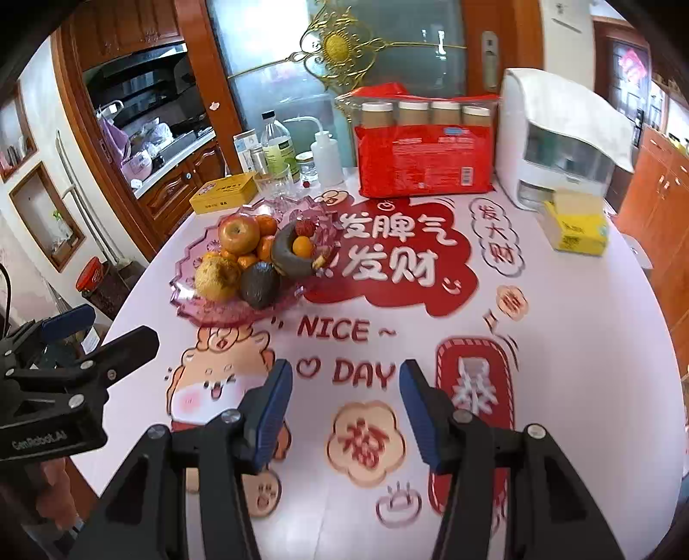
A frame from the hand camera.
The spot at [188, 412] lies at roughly 11.2 inches from the camera.
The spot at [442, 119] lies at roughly 15.0 inches from the camera.
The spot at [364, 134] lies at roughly 16.2 inches from the camera.
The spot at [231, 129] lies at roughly 23.2 inches from the camera.
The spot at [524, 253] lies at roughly 14.6 inches from the camera.
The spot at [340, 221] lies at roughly 19.0 inches from the camera.
